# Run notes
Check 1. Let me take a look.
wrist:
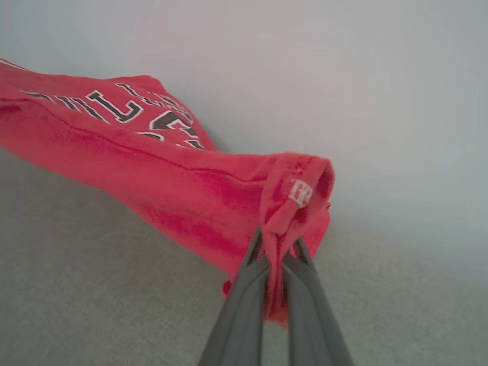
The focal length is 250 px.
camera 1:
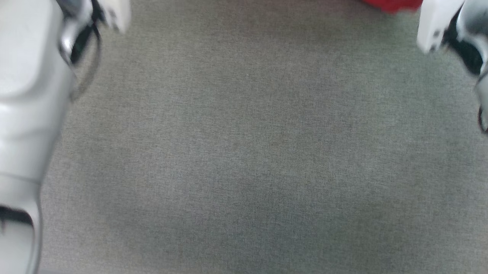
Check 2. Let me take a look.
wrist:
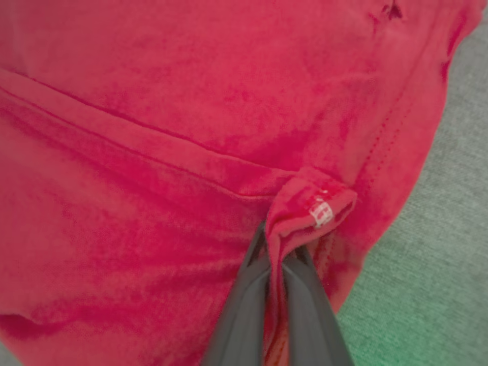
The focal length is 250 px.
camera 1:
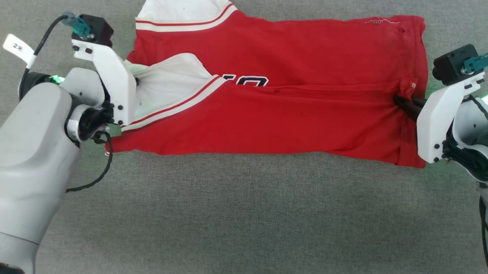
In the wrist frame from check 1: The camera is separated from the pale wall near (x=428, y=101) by two hundred twenty-eight millimetres.
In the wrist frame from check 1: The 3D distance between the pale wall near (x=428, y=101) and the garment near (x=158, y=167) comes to two hundred fifty-five millimetres.
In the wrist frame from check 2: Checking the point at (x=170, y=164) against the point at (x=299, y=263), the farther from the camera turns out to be the point at (x=170, y=164).
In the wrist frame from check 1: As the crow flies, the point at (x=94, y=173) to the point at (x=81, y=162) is fifteen millimetres.
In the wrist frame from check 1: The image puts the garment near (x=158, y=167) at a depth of one hundred fifty-five millimetres.
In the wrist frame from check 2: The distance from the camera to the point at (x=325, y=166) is ninety millimetres.
